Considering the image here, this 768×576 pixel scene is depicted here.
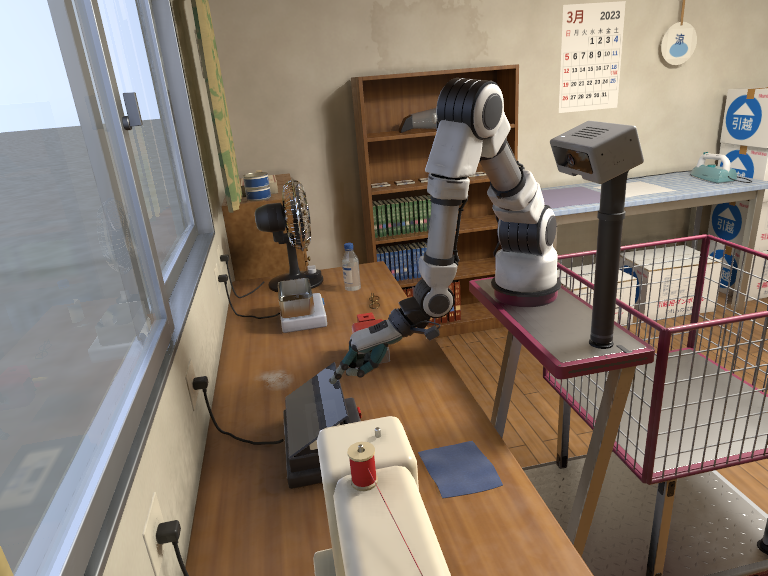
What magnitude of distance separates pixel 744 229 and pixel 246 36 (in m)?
2.93

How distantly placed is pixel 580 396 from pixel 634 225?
7.404 ft

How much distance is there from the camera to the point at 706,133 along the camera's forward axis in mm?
3261

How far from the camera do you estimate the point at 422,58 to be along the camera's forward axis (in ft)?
9.14

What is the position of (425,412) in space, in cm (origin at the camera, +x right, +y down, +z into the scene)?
(9.5, 28.4, 123.8)

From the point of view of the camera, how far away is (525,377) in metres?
2.65

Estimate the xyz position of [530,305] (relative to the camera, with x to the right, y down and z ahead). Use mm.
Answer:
(362, 43, 1343)

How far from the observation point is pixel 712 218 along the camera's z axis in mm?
3395

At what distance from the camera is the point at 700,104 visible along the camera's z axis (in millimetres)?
3188

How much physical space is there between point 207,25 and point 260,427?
1.30 meters

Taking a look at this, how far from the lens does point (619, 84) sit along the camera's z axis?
9.993ft

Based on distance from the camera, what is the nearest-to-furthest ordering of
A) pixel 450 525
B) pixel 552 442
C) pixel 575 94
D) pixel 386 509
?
pixel 386 509 → pixel 450 525 → pixel 552 442 → pixel 575 94

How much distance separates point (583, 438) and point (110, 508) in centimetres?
194.1

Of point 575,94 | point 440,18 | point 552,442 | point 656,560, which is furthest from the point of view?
point 575,94

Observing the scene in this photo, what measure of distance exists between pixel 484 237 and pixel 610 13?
4.441ft

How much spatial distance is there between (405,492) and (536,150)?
2.79 m

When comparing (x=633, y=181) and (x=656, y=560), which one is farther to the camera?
(x=633, y=181)

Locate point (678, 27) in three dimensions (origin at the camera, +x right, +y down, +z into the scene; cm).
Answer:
(160.3, -141.8, 295.6)

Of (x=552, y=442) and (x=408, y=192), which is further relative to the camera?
(x=408, y=192)

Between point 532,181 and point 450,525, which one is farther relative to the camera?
point 532,181

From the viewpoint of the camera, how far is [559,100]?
3.01 metres

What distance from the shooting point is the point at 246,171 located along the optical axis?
280.3 cm

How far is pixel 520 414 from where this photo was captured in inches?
93.39
